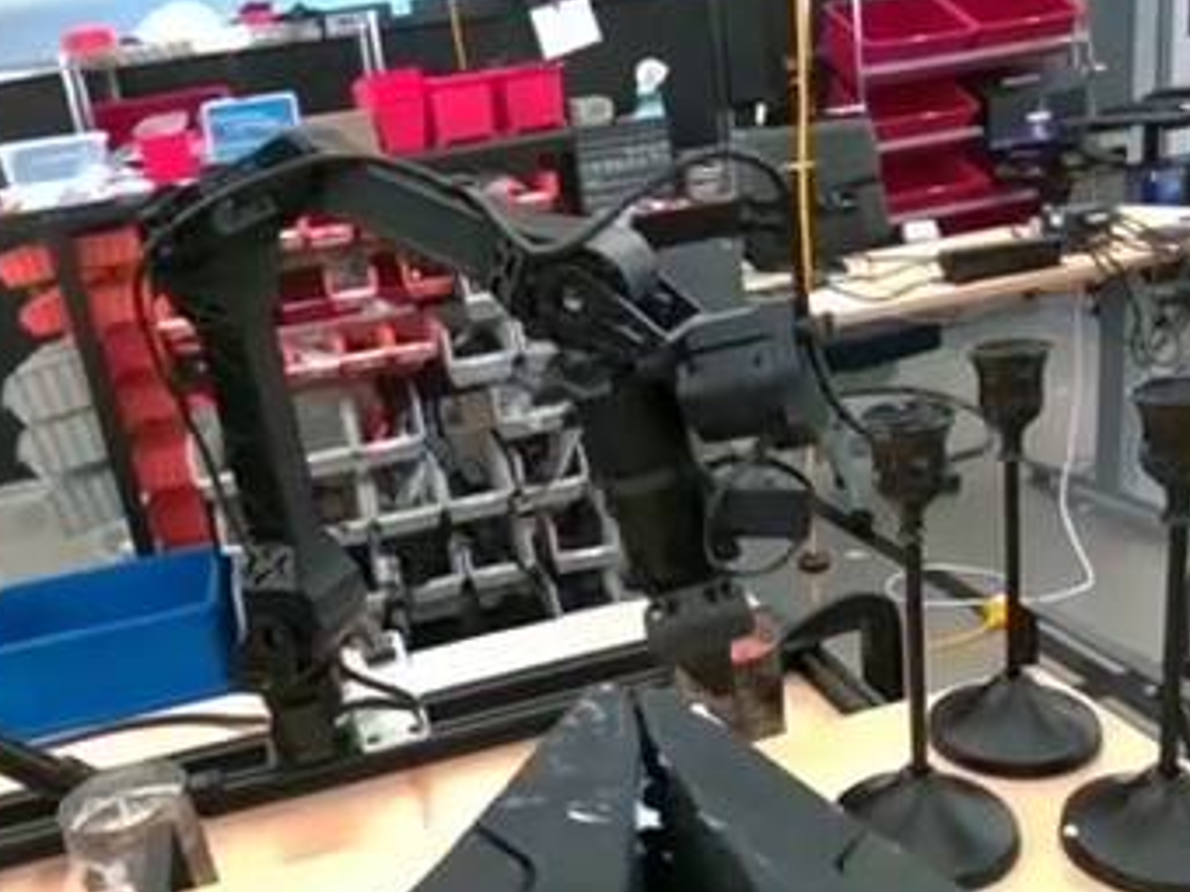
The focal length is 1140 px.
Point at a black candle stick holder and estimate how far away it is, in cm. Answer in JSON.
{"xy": [1016, 729], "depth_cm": 46.7}
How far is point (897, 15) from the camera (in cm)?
498.3
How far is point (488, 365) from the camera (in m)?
2.392
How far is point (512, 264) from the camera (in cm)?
59.3
